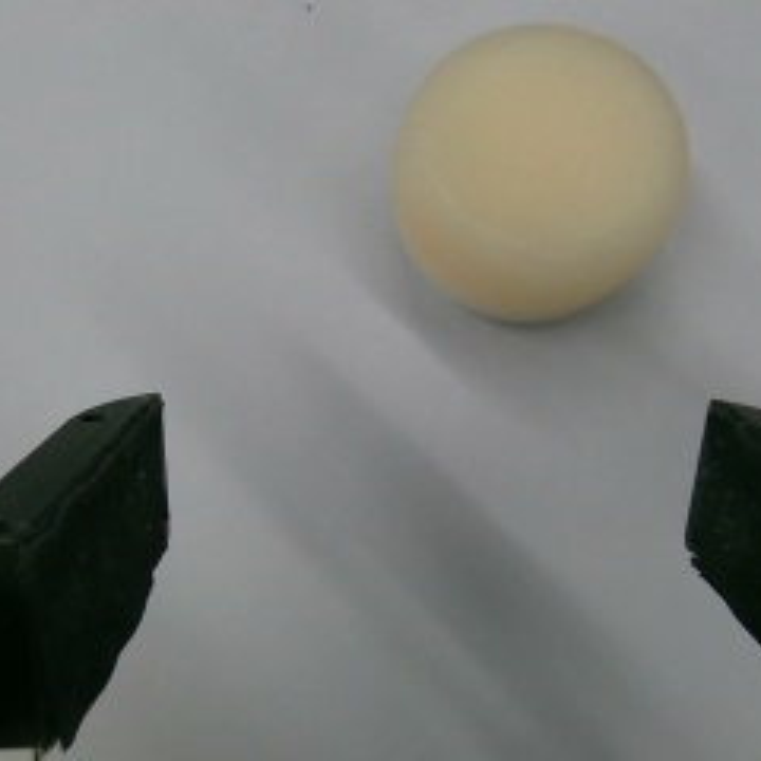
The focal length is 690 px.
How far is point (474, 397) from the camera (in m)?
0.165
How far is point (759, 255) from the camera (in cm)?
17.1
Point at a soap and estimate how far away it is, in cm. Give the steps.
Location: (543, 169)
Opposite edges: (394, 174), (689, 174)
Apparent span = 689 - 394 = 295 px
True span ≈ 6.4 cm
Depth = focal length · true span / apparent span = 690 · 6.4 / 295 = 15.0 cm
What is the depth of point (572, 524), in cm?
15.7
